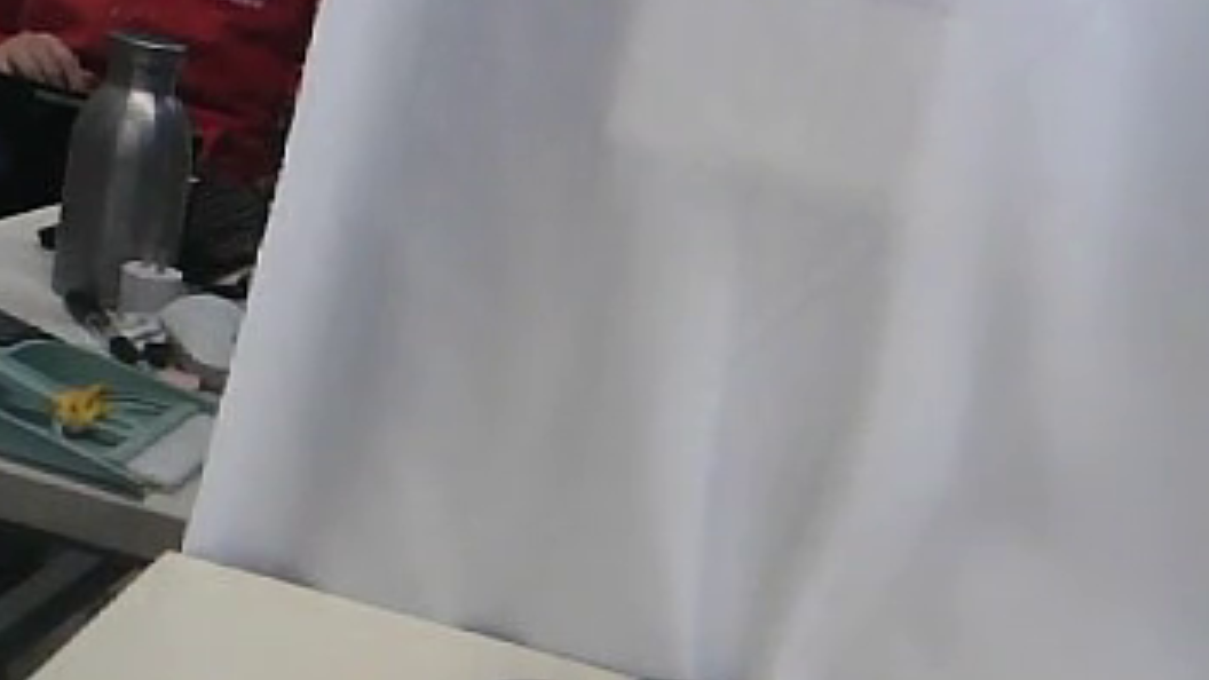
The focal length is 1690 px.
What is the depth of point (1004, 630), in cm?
64.9
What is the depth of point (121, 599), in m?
0.640
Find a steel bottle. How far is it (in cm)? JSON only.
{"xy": [125, 170], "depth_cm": 99.1}
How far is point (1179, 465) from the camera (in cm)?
62.0
